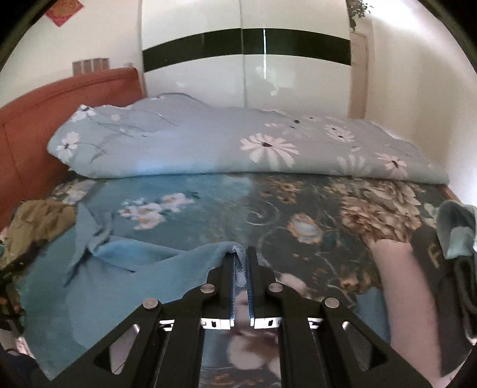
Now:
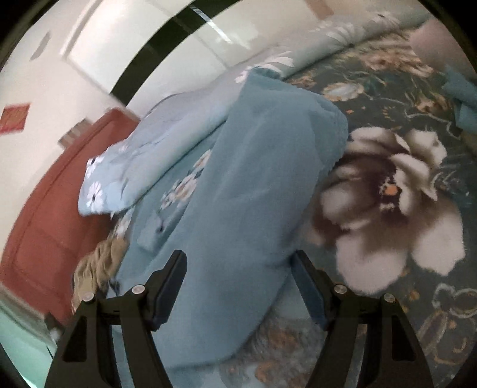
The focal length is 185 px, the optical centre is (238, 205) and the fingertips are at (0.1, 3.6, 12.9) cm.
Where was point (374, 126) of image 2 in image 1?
[300, 279]
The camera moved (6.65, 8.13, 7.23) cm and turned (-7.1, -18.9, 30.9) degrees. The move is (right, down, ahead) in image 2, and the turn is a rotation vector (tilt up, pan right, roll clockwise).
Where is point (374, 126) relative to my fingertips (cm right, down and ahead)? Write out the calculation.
Match in image 1: (300, 279)
Lens distortion: too large to triangulate
Depth by eye ≈ 14.1 cm
Right of the camera ≈ 14.3 cm
Down from the camera ≈ -8.3 cm
Offset = (right, down, depth) - fingertips = (14.3, -8.3, 14.1) - (0.1, 3.6, 12.9) = (14.2, -11.9, 1.2) cm
Between the fingers? no
